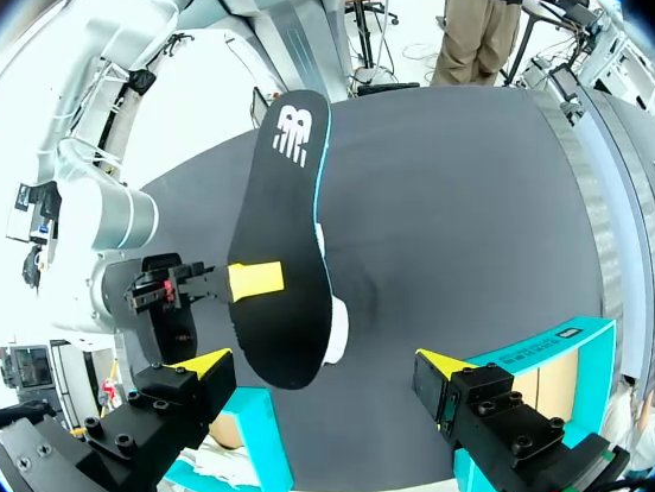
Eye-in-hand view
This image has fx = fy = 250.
distance camera the spot at pixel (415, 102)
Depth: 0.533 metres.
Is it the spot at pixel (217, 213) or the spot at pixel (296, 178) that's farther from the camera?
The spot at pixel (217, 213) sits farther back.
depth of the spot at pixel (253, 101)
I'd estimate 1.077 metres.
Checking: how far is the spot at pixel (415, 102) from the spot at pixel (252, 221)?
Straight line: 0.559 metres.
What's the distance from my viewpoint to the spot at pixel (281, 341)?
0.191 metres from the camera.
what is distance between the spot at pixel (296, 178) and the spot at pixel (281, 341)
About 0.130 metres, straight-line.
Please tell me the depth of the spot at pixel (252, 221) as seen from the camera.
0.195 metres from the camera.
